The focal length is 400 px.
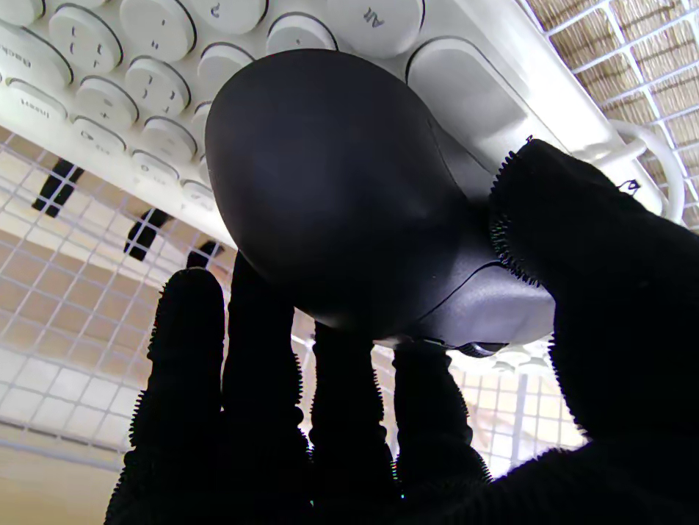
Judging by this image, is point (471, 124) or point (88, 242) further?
point (88, 242)

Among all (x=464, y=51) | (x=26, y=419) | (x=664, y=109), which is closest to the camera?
(x=464, y=51)

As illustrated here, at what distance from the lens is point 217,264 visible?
38.7cm

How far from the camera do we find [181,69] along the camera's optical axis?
105mm

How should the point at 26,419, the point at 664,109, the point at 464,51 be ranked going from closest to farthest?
the point at 464,51
the point at 664,109
the point at 26,419

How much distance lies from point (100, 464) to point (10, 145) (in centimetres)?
24.9

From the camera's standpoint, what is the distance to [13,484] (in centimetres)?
27.9

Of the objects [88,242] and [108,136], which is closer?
[108,136]

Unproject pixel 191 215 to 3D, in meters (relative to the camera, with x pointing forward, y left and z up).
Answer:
(0.167, 0.065, 0.019)

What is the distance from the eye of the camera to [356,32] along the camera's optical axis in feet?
0.285

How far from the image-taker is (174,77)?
10.7 cm

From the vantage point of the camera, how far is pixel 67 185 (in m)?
0.325

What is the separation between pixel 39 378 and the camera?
12.34 inches

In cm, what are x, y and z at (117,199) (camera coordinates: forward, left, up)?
(33.9, 19.3, 5.2)

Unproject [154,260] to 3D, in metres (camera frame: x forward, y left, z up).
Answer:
(0.379, 0.181, 0.002)

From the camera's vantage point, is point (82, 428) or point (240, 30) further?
point (82, 428)

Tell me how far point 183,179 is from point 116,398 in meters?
0.279

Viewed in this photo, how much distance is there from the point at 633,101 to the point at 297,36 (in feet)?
0.351

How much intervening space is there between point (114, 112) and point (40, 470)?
301 mm

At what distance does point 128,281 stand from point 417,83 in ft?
1.160

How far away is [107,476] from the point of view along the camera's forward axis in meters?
0.317

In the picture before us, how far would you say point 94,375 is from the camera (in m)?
0.337

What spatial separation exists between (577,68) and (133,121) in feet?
0.446
